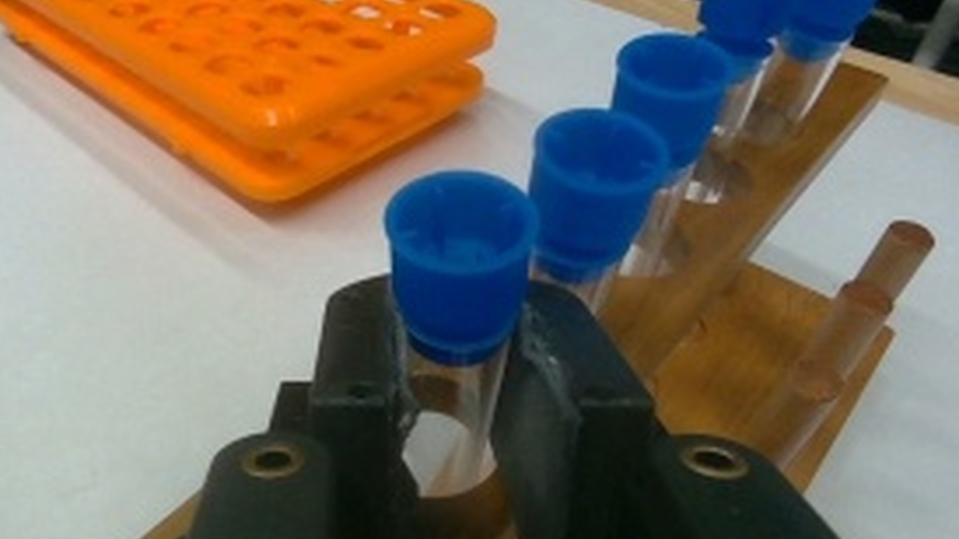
longest side of the blue cap seen at 460,215 (centimetres):
1.9
the blue cap seen at 460,215 distance to camera (centimetres):
7.6
object width the blue cap seen at 460,215 (centimetres):
1.3
